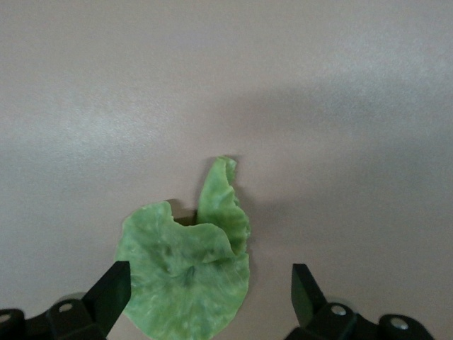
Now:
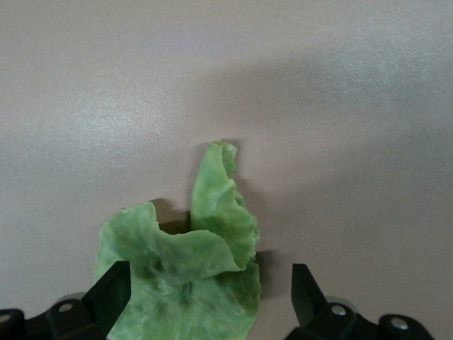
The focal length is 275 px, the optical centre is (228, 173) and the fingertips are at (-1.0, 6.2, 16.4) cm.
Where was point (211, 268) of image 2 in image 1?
[213, 255]
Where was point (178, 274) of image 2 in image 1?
[186, 259]
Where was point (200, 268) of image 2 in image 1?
[204, 254]
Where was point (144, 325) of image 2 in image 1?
[153, 302]
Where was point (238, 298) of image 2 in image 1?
[232, 280]
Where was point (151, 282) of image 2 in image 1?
[161, 266]
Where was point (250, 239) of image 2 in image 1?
[243, 233]
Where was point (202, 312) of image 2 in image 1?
[201, 292]
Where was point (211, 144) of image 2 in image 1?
[217, 158]
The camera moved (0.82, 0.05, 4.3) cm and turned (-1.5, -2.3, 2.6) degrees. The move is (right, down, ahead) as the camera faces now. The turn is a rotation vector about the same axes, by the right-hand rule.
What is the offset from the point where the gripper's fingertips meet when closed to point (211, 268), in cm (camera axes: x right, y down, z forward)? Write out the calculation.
Match in image 1: (213, 255)
Lens distortion: small
Corrected for the turn = (213, 255) rotated by (1.5, 2.3, -2.6) degrees = (228, 247)
Disparity in y = 247 - 268 = -21 px
Pixels from centre = 247 - 173 = 74 px
Depth = (focal length × move down - pixels from centre × move ahead) / disparity = (275 × 0.05 - 74 × 4.3) / (-21) = (13.75 - 318.2) / (-21) = -304.45 / (-21) = 14.5 cm
Right of the camera = (x - centre x) × depth / focal length = (211 - 228) × 14.5 / 275 = -0.9 cm
Down from the camera = (y - centre y) × depth / focal length = (268 - 173) × 14.5 / 275 = 5.0 cm
Offset = (right, down, depth) - fingertips = (-0.9, 5.0, 14.5) - (-1.0, 6.2, 16.4) = (0.1, -1.2, -1.9) cm
Would the fingertips close on that exact spot? maybe
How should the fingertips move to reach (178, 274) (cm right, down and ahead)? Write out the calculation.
Match in image 1: (186, 259)
Lens distortion: small
Corrected for the turn = (186, 259) rotated by (1.5, 2.3, -2.6) degrees = (201, 252)
Disparity in x = 201 - 178 = 23 px
Pixels from centre = 201 - 228 = -27 px
Depth = (focal length × move right - pixels from centre × move ahead) / disparity = (275 × 0.82 - (-27) × 4.3) / 23 = (225.5 - (-116.1)) / 23 = 341.6 / 23 = 14.9 cm
Right of the camera = (x - centre x) × depth / focal length = (178 - 228) × 14.9 / 275 = -2.7 cm
Down from the camera = (y - centre y) × depth / focal length = (274 - 173) × 14.9 / 275 = 5.5 cm
Offset = (right, down, depth) - fingertips = (-2.7, 5.5, 14.9) - (-1.0, 6.2, 16.4) = (-1.7, -0.7, -1.5) cm
Would the fingertips close on that exact spot? yes
